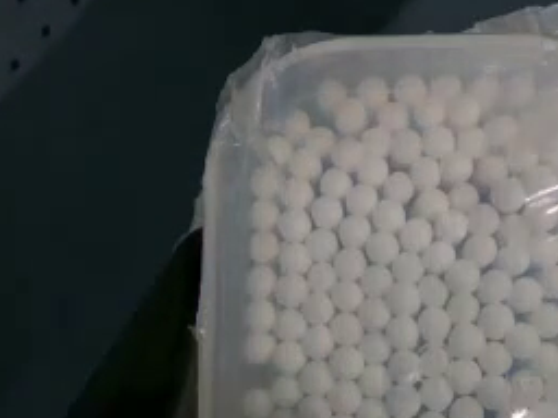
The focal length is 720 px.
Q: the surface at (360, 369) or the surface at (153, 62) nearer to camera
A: Looking at the surface at (360, 369) and the surface at (153, 62), what sits nearer the lens is the surface at (360, 369).
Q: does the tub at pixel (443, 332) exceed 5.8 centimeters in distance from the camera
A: yes
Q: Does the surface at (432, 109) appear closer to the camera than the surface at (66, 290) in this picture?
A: yes
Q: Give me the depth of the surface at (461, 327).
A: The distance from the camera to the surface at (461, 327) is 10.1 centimeters.
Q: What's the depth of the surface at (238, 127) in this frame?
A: The camera is separated from the surface at (238, 127) by 11.6 centimeters.
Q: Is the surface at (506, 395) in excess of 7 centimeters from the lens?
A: yes
